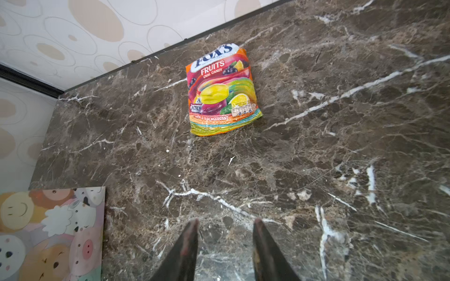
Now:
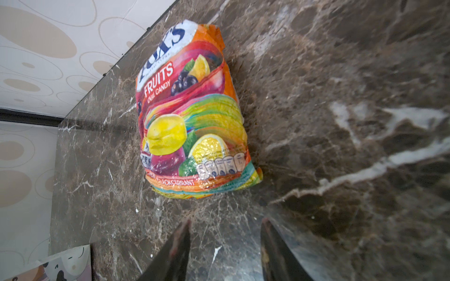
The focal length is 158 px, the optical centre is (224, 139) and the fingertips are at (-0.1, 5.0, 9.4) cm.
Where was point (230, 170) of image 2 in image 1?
[249, 110]
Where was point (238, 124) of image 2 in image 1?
[254, 92]
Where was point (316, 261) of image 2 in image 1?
[281, 150]
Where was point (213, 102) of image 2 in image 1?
[244, 80]
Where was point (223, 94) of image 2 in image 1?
[248, 78]
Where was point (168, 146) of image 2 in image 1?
[216, 99]
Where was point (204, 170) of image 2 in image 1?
[235, 111]
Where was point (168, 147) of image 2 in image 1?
[216, 99]
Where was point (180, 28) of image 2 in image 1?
[229, 46]
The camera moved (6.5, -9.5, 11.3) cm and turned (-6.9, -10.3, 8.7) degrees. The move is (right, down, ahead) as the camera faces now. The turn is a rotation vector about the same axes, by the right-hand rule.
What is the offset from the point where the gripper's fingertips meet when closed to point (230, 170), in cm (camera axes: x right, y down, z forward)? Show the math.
Same point in image 1: (249, 110)
Lens distortion: small
Without the rotation = (249, 110) rotated by (6.9, 10.3, -8.7) degrees = (274, 82)
Disparity in y = 82 − 170 = -88 px
Pixels from centre = 82 − 139 = -57 px
Depth = (focal length × move down − pixels from centre × move ahead) ÷ disparity = (158 × (-9.5) − (-57) × 11.3) ÷ (-88) = (-1501 − (-644.1)) ÷ (-88) = -856.9 ÷ (-88) = 9.7 cm
Right of the camera = (x − centre x) × depth ÷ focal length = (230 − 224) × 9.7 ÷ 158 = 0.4 cm
Down from the camera = (y − centre y) × depth ÷ focal length = (170 − 139) × 9.7 ÷ 158 = 1.9 cm
Offset = (right, down, depth) − fingertips = (0.4, 1.9, 9.7) − (-0.1, 5.0, 9.4) = (0.5, -3.1, 0.3) cm
Between the fingers? no
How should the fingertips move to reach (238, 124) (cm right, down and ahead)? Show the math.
Same point in image 1: (254, 92)
Lens distortion: small, but non-square pixels can throw off triangulation
Depth ≈ 10.9 cm
Right of the camera = (x − centre x) × depth ÷ focal length = (238 − 224) × 10.9 ÷ 158 = 1.0 cm
Down from the camera = (y − centre y) × depth ÷ focal length = (124 − 139) × 10.9 ÷ 158 = -1.0 cm
Offset = (right, down, depth) − fingertips = (1.0, -1.0, 10.9) − (-0.1, 5.0, 9.4) = (1.1, -6.0, 1.5) cm
Between the fingers? no
